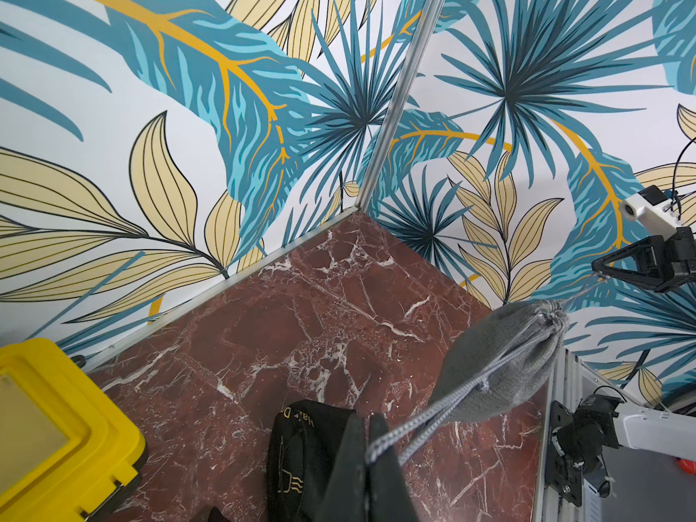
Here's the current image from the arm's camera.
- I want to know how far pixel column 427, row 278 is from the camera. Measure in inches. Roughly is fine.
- ~34 in
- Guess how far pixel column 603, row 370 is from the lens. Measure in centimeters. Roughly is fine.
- ~80 cm
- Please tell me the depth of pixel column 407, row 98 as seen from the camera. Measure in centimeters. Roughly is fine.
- ~82 cm
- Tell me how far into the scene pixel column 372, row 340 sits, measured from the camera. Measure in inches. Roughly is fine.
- ~26 in
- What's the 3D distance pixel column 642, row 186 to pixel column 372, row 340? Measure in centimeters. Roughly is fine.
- ~67 cm
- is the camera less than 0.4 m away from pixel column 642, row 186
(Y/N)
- N
